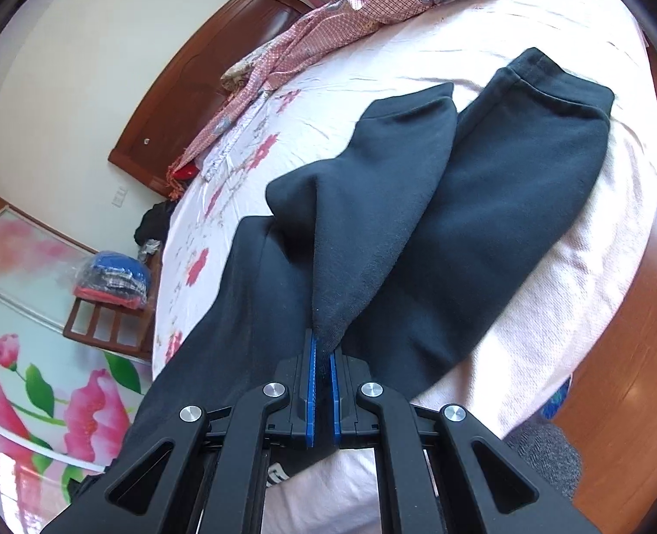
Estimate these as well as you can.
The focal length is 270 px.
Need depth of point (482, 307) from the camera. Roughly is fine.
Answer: Its depth is about 13 cm.
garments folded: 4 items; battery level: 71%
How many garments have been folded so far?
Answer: 4 items
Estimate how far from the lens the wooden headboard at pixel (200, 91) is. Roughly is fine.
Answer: Its depth is about 139 cm.
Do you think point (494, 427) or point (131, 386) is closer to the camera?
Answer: It looks like point (494, 427) is nearer.
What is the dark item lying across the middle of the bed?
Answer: A pair of trousers
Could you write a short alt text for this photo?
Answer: A black two-fingered gripper reaches over a pair of dark trousers laid out on a bed with a white floral sheet.
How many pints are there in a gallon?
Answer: 8 pints
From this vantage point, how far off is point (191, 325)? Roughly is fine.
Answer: Maybe 44 cm.
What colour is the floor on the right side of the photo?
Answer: The floor is a reddish brown.
